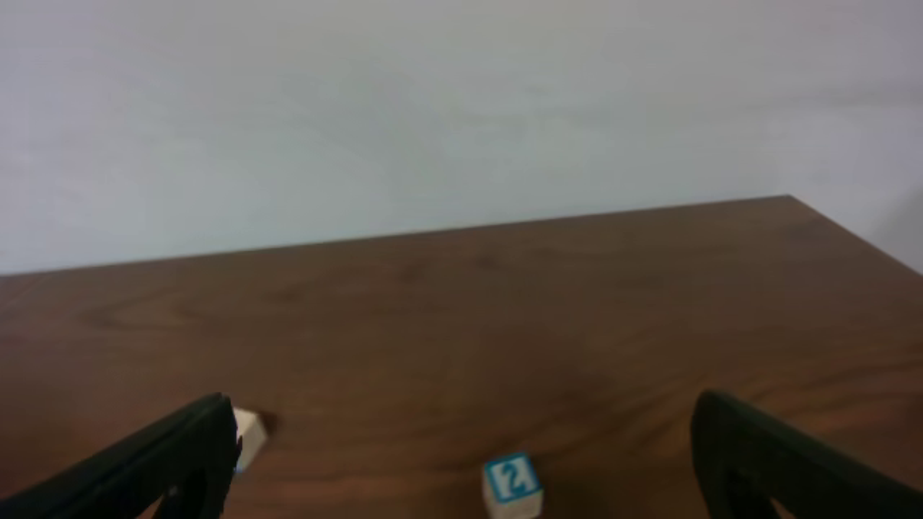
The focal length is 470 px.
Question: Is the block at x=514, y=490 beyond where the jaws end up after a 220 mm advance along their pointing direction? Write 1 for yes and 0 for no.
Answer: 0

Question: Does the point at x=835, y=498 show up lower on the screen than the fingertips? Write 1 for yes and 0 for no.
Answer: 1

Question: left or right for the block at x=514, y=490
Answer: Right

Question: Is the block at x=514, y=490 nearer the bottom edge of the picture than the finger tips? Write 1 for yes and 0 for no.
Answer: 1

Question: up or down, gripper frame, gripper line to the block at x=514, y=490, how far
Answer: 181 mm down

